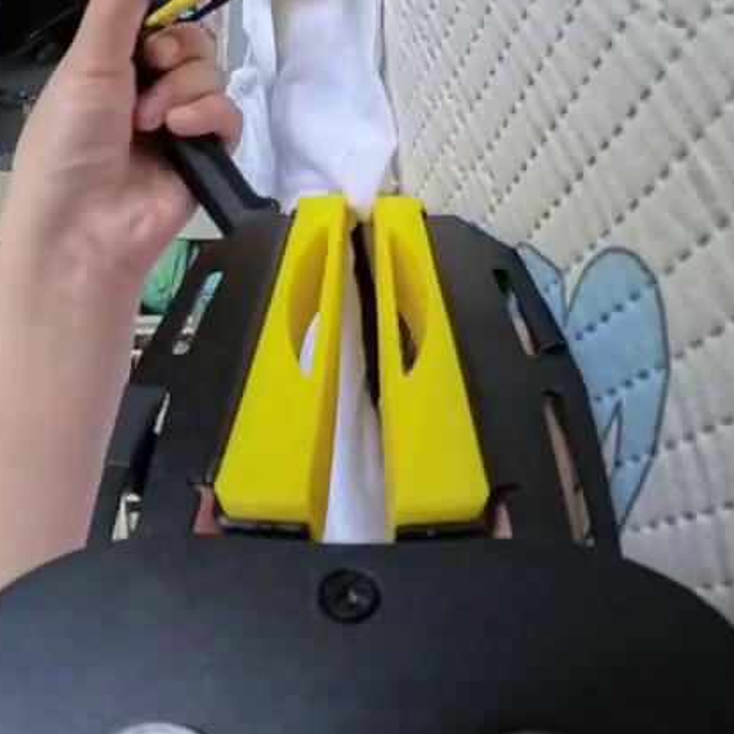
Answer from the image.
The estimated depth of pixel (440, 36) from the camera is 19.6 cm.
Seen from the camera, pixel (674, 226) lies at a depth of 11.3 cm.
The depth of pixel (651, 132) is 11.2 cm.
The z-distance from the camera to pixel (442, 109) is 20.7 cm.
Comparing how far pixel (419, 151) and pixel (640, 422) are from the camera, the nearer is pixel (640, 422).
